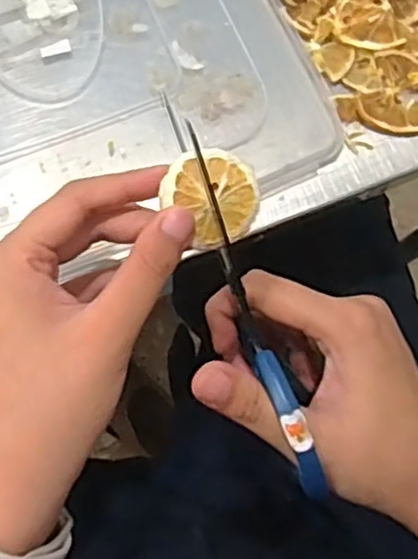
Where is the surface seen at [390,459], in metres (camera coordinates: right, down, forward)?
(0.071, 0.069, 0.308)

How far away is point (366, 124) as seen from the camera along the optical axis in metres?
0.395

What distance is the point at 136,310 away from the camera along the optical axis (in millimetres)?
266

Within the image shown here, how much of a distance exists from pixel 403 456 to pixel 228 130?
0.183m

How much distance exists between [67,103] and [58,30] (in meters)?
0.048

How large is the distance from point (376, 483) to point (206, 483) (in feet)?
0.739

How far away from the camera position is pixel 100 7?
15.32 inches

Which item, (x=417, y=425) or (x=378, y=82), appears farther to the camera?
(x=378, y=82)

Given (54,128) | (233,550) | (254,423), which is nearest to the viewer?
(254,423)

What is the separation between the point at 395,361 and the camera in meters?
0.319

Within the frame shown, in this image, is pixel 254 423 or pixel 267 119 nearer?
pixel 254 423

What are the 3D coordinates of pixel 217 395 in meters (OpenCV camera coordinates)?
(0.002, 0.044, 0.289)

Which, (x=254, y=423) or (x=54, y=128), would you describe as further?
(x=54, y=128)

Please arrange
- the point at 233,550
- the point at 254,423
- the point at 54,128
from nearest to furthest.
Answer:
the point at 254,423
the point at 54,128
the point at 233,550

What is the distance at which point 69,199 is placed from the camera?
27.2 cm

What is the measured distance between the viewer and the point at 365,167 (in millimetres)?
393

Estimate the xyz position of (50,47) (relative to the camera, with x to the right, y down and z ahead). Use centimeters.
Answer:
(-9.4, -13.8, 38.2)

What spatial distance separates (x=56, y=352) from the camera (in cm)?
25.6

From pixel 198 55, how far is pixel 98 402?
0.728ft

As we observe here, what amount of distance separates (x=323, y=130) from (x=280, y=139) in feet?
0.081

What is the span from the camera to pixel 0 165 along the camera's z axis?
367 millimetres

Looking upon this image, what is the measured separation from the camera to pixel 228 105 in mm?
387

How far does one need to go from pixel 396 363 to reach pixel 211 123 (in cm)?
15.9
